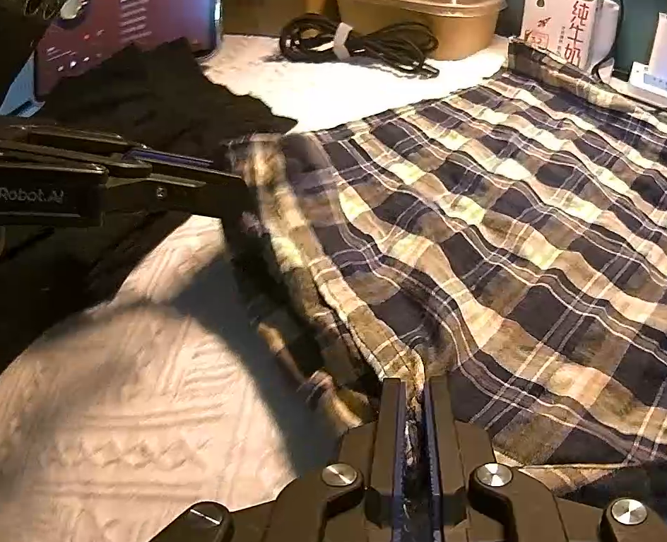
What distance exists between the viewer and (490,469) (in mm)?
76

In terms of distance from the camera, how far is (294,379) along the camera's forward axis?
157 mm

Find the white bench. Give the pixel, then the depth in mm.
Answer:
(121, 449), 154 mm

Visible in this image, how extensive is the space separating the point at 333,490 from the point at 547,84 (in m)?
0.325

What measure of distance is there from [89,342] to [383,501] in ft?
0.589

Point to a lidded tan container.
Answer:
(417,11)

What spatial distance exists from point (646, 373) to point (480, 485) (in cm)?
9.2

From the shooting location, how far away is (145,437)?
0.157 meters

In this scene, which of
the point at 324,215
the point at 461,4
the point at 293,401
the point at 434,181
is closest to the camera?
the point at 293,401

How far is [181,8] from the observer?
0.370 metres

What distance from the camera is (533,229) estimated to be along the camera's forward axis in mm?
179

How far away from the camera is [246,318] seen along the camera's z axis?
0.191m

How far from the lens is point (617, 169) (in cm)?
21.1

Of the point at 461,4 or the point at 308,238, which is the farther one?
the point at 461,4

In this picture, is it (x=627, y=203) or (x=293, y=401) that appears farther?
(x=627, y=203)

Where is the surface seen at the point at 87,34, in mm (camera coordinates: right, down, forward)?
(-282, -254, 373)

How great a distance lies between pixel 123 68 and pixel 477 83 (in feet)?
1.040

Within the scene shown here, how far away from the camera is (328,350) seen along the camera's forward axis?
14.7cm

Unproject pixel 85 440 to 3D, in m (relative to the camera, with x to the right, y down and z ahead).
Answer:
(-0.110, 0.070, 0.157)
